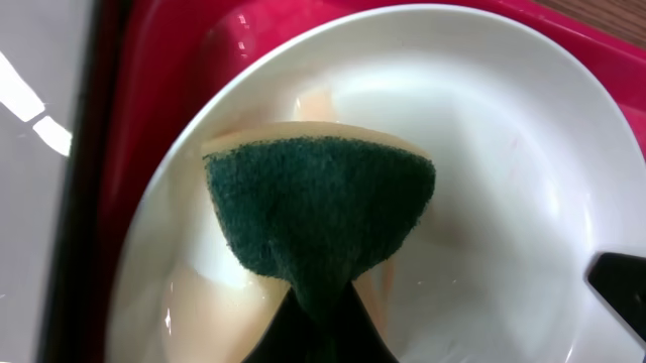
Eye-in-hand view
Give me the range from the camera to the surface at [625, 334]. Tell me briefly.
The surface at [625, 334] has a depth from the camera of 5.5 in.
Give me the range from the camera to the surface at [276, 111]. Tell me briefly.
The surface at [276, 111] has a depth from the camera of 3.9 in.
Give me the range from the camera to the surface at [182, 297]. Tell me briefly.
The surface at [182, 297] has a depth from the camera of 4.0 in.
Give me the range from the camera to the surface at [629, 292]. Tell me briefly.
The surface at [629, 292] has a depth from the camera of 4.8 in.
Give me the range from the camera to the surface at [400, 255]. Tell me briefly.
The surface at [400, 255] has a depth from the camera of 4.5 in.
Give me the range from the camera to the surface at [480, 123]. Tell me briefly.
The surface at [480, 123] has a depth from the camera of 4.6 in.
